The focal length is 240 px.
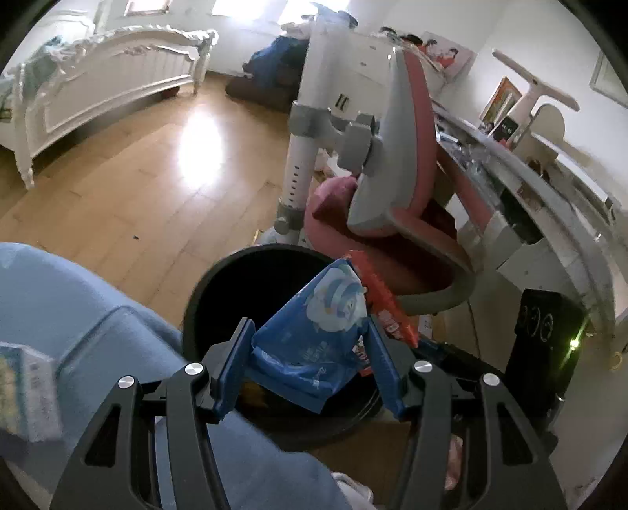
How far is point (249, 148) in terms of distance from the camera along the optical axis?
4.647 ft

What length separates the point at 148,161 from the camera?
0.988m

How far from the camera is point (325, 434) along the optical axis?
0.214 meters

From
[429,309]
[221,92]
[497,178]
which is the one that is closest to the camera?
[497,178]

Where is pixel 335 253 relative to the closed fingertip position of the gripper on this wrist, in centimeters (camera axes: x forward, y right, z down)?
(38.5, 5.8, -5.3)

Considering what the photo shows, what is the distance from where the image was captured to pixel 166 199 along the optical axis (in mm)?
896

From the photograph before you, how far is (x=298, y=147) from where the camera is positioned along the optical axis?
0.546 m

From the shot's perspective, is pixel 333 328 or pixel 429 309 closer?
pixel 333 328

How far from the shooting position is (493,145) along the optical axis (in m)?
0.240

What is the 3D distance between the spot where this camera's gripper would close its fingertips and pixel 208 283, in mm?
188

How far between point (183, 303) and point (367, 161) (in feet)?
2.132

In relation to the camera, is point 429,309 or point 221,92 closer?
point 429,309

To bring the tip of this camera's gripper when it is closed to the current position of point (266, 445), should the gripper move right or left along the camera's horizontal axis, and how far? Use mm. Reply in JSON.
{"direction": "left", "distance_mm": 24}

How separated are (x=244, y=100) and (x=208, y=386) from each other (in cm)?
265.4

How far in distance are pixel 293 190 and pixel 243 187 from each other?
0.606 meters

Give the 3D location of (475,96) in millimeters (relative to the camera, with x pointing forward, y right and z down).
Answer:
(1142, 1240, -1225)

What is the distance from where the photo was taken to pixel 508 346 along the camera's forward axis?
478mm

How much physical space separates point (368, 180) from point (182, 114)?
1.770m

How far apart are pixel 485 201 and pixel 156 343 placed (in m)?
0.369

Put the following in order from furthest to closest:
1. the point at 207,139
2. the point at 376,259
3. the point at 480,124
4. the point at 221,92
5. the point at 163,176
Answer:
the point at 221,92 → the point at 207,139 → the point at 163,176 → the point at 480,124 → the point at 376,259

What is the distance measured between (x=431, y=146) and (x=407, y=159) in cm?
4.7

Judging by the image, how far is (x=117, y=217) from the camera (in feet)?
2.404

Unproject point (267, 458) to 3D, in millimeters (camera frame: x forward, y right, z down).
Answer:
(101, -23, 111)

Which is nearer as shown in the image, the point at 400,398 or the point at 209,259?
the point at 400,398

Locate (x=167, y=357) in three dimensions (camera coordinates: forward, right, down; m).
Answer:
(0.116, -0.083, 0.056)

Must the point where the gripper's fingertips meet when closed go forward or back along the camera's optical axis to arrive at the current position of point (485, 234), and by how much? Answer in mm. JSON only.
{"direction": "forward", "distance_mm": 112}

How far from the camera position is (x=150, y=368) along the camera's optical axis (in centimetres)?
10.4
